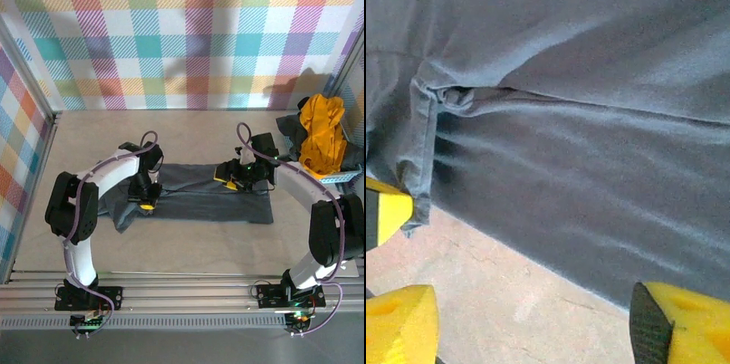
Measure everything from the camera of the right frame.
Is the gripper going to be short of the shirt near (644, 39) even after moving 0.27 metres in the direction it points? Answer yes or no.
No.
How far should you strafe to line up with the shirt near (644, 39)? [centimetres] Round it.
5 centimetres to the right.
